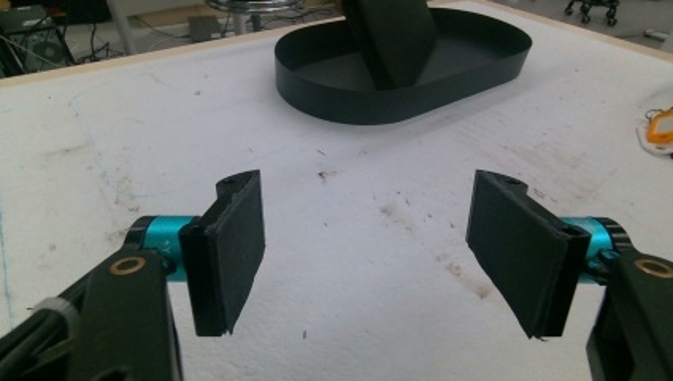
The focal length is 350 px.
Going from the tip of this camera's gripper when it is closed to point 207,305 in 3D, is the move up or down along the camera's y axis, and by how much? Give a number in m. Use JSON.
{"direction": "down", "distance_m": 0.017}

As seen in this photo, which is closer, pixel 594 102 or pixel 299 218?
pixel 299 218

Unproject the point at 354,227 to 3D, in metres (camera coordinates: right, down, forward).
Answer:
(0.010, 0.022, 0.201)

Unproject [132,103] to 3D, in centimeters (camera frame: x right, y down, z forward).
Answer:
(-17.3, -7.3, 29.0)

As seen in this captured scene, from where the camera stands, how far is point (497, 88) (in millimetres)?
346

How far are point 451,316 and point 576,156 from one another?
7.37 inches

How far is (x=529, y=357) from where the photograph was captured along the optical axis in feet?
0.49

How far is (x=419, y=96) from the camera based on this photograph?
28.1 centimetres

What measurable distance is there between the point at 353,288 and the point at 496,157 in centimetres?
15.9

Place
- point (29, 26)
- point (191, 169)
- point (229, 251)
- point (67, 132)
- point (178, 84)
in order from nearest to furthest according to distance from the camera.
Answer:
point (229, 251)
point (191, 169)
point (67, 132)
point (178, 84)
point (29, 26)

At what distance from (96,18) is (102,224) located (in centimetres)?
229.8

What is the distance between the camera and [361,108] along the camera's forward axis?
0.27 meters

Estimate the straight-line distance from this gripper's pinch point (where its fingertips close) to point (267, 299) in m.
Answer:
0.08

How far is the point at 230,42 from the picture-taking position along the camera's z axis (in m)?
0.43

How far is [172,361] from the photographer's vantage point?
0.05 metres

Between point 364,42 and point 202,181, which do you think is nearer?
point 202,181

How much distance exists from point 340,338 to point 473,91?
26.9cm

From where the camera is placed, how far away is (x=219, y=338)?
150mm

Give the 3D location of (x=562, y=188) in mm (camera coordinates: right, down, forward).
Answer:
(156, -2, 236)

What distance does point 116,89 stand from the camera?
1.006 feet

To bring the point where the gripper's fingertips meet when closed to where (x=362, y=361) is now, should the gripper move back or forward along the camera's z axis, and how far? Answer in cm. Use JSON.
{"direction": "forward", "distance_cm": 3.3}

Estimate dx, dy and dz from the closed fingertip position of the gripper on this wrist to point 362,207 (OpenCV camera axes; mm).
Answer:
(6, 3, 100)

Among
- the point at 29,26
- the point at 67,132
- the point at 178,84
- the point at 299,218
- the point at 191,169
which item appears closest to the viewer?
the point at 299,218

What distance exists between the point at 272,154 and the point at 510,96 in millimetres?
241

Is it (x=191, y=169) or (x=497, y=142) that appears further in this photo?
(x=497, y=142)

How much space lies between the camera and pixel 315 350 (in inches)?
5.85

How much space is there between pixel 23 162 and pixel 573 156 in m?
0.40
